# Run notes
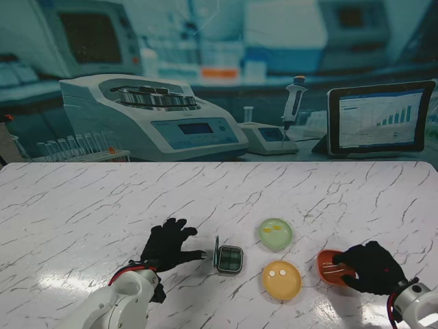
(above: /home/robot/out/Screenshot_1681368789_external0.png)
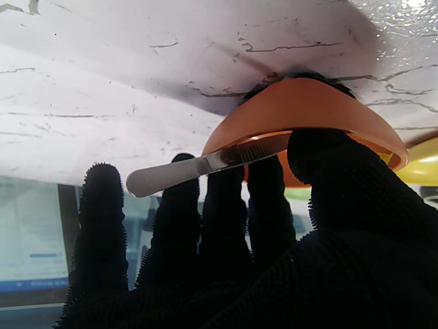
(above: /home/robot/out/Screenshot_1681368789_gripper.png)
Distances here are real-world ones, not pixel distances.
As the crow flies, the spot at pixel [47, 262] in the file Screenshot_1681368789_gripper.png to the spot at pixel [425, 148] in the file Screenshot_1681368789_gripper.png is 67 cm.
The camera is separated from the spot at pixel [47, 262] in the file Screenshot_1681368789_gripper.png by 54 cm.
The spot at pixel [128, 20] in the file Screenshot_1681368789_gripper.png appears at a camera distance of 10 cm.
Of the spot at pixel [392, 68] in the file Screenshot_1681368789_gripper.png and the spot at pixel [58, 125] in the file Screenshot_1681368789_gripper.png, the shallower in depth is the spot at pixel [392, 68] in the file Screenshot_1681368789_gripper.png.
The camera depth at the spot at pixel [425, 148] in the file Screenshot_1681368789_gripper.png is 16 cm.
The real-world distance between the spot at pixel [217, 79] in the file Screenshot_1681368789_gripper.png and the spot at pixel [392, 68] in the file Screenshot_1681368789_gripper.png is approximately 8 cm.
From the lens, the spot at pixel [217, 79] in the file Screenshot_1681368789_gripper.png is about 13 cm away.
